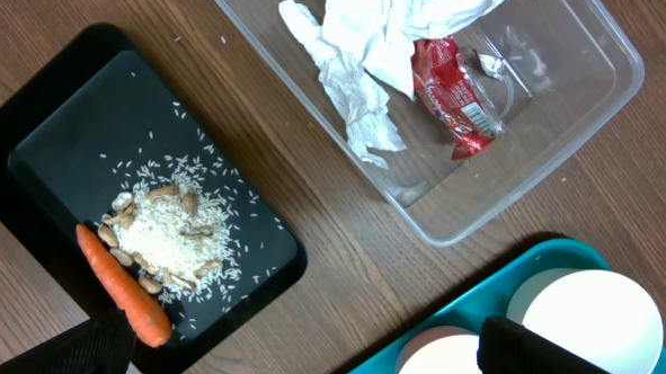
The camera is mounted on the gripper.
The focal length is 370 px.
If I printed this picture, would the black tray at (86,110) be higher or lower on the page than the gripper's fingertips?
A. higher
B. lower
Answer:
A
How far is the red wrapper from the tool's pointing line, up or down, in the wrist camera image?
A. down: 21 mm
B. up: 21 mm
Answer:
B
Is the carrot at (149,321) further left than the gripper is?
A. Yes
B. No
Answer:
A
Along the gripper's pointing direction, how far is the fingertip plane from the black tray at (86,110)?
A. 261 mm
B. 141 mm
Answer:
A
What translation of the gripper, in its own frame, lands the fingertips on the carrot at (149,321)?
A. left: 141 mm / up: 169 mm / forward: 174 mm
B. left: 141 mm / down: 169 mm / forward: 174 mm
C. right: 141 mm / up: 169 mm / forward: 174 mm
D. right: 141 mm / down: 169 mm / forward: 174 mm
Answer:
B
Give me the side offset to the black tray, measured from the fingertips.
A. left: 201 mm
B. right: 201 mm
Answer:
A
